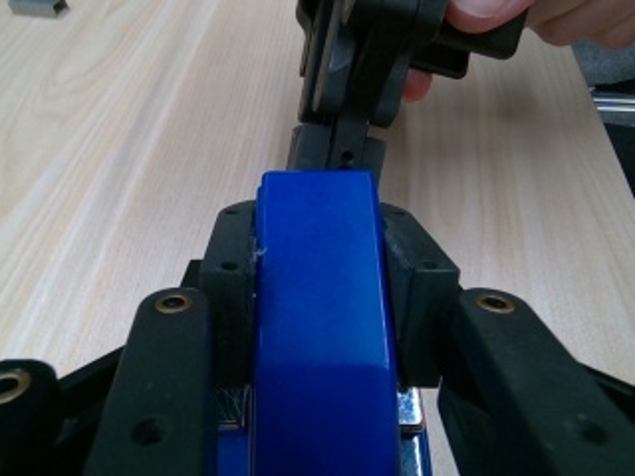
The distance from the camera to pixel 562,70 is 21.1 cm.
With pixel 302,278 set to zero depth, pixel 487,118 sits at 12.2 cm.
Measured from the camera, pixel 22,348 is 13.6 cm away.
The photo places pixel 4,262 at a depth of 15.5 cm.
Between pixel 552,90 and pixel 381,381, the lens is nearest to pixel 381,381.
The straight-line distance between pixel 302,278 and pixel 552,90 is 18.6 cm.
